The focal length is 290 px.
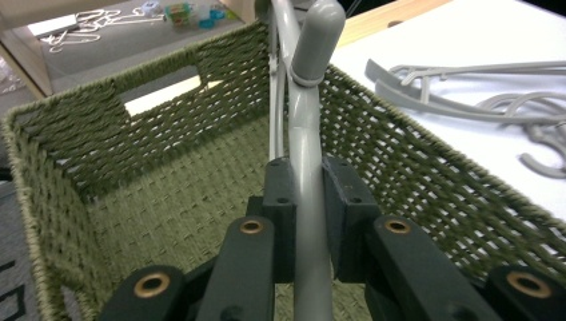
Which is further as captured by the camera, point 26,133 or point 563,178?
point 563,178

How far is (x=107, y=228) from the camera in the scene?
286 mm

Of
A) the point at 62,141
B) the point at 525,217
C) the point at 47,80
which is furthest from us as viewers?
the point at 47,80

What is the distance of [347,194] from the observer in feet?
0.264

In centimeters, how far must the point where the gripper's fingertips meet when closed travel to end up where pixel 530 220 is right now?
16.0

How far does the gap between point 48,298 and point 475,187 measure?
0.865 feet

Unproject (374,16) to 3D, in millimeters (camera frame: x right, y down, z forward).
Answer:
(192, -295, 593)

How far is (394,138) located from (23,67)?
166.5 centimetres

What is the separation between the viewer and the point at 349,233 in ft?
0.253

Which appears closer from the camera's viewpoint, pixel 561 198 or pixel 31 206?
pixel 31 206

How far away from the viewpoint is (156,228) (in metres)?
0.287

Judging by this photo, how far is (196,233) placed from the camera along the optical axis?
0.284 meters

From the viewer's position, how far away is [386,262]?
0.204ft

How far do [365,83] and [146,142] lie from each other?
31.3 cm

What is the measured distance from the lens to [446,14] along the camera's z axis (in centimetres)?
56.5

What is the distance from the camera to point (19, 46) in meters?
1.345

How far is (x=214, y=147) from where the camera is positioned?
0.351m

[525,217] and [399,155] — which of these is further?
[399,155]

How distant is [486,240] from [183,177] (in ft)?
0.943

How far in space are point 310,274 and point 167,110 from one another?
0.275 metres

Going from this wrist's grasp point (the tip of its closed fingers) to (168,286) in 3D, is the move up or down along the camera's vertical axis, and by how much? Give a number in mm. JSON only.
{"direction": "down", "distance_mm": 18}

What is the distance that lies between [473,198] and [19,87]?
6.515 ft

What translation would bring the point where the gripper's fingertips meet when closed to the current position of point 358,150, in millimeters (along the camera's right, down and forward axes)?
(65, -16, 172)

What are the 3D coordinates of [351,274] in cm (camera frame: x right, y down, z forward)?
(1.9, 3.2, 8.0)

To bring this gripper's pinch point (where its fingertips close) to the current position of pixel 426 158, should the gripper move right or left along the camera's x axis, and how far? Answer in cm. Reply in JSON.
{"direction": "right", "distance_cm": 10.0}

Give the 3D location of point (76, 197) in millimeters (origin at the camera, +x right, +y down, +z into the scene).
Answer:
(-203, 37, 284)

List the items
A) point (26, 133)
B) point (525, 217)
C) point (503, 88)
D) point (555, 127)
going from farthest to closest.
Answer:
point (503, 88), point (555, 127), point (26, 133), point (525, 217)
